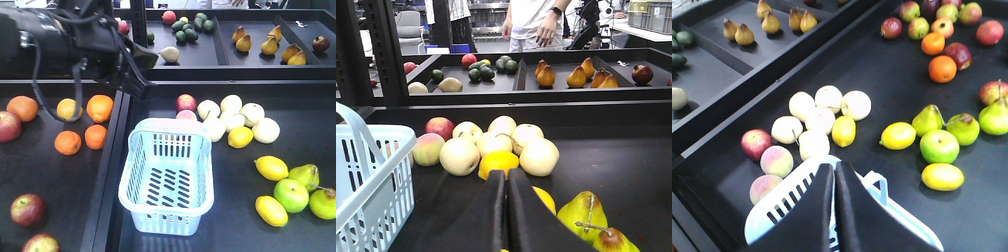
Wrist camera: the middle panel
Question: Depth to the lemon seen at column 498, row 163, please. In cm, please.
Answer: 57.2 centimeters

Question: Depth to the spot at column 357, row 194, please. In cm, please.
Answer: 32.7 centimeters

Question: Depth to the spot at column 669, row 58, please. In cm, please.
Answer: 132.4 centimeters

Question: Depth to the spot at column 354, row 227, please. In cm, please.
Answer: 35.8 centimeters

Question: Depth to the spot at column 517, row 165, please. In cm, please.
Answer: 59.9 centimeters

Question: Depth to the spot at column 495, row 79, please. In cm, please.
Answer: 132.3 centimeters

Question: Checking: how far is the lemon seen at column 498, row 163 from the spot at column 495, row 79? In cm, please.
Answer: 80.7 centimeters

Question: Estimate depth: the spot at column 342, row 144. In cm, please.
Answer: 51.8 centimeters

